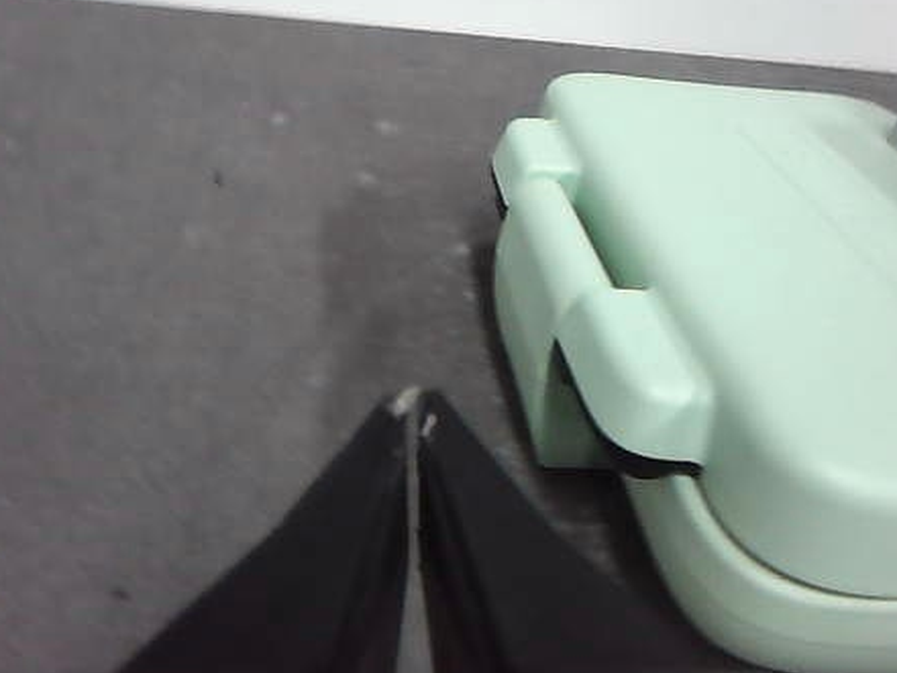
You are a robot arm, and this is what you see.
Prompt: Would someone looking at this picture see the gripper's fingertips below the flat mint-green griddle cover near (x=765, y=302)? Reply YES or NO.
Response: YES.

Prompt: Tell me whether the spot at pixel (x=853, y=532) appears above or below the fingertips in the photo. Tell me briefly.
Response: In the photo, the spot at pixel (x=853, y=532) is below the fingertips.

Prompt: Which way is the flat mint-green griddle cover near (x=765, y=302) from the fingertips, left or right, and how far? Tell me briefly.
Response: Looks like 3.8 inches to the right.

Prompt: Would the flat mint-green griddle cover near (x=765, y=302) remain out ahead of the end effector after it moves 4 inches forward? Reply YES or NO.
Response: YES

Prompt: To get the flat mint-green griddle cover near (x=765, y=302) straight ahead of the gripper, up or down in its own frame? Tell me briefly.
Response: It's down.

